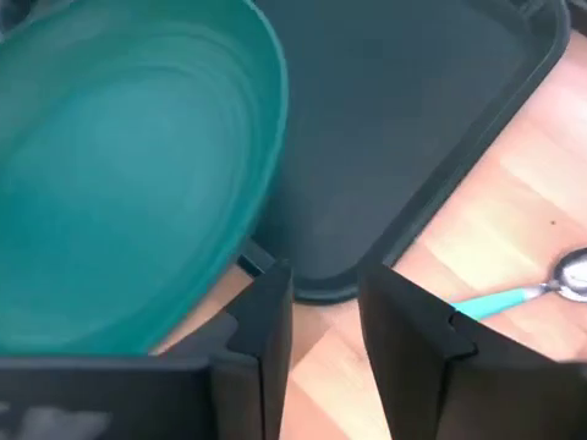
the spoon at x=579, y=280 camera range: 11.4 inches
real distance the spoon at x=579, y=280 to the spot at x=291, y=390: 8.7 inches
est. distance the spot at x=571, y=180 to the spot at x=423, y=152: 4.6 inches
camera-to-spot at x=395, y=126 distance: 13.4 inches
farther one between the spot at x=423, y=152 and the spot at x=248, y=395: the spot at x=423, y=152
